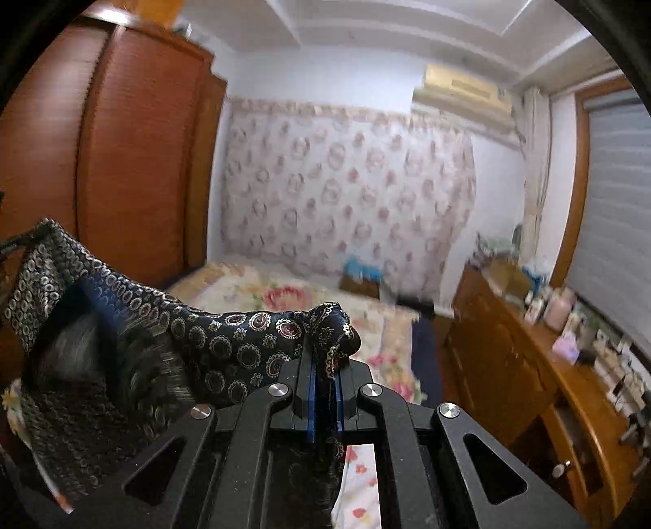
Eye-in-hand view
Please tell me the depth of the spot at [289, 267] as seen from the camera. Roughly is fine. 2.3 meters.
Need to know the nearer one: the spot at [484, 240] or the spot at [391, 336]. That's the spot at [391, 336].
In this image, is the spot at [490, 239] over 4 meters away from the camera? No
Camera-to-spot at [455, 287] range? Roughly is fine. Around 2.0 meters.
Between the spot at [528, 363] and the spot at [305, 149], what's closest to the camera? The spot at [528, 363] is nearer.
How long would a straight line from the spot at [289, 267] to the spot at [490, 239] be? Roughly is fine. ~1.8 meters
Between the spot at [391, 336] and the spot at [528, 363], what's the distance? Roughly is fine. Close to 0.7 meters.
